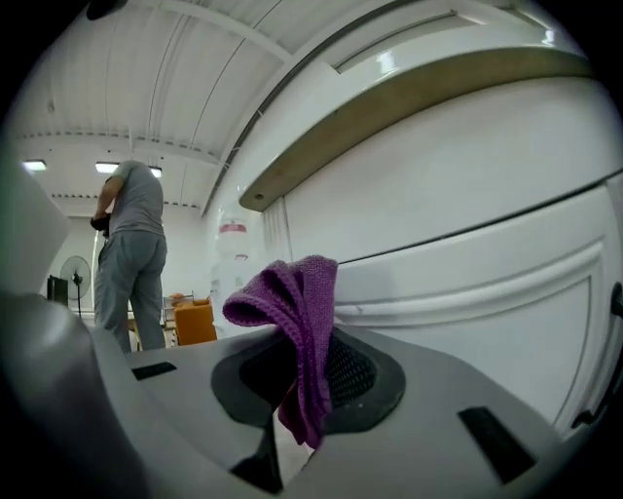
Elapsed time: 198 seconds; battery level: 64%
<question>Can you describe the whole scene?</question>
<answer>A grey gripper with a crumpled purple cloth between its fingers is in the foreground, beside white cabinet-like panels. In the background, a person in grey clothes stands facing away near a fan and an orange object, under a white ceiling with lights.</answer>
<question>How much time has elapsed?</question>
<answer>198 seconds have elapsed.</answer>
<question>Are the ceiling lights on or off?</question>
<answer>Switched on</answer>
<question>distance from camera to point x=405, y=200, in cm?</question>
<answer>8.4 cm</answer>
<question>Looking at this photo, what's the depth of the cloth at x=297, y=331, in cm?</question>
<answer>7.9 cm</answer>
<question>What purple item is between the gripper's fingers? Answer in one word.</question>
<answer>Cloth</answer>
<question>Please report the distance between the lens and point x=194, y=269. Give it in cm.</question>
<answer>280.3 cm</answer>
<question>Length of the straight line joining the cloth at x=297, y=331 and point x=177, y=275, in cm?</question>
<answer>386.7 cm</answer>
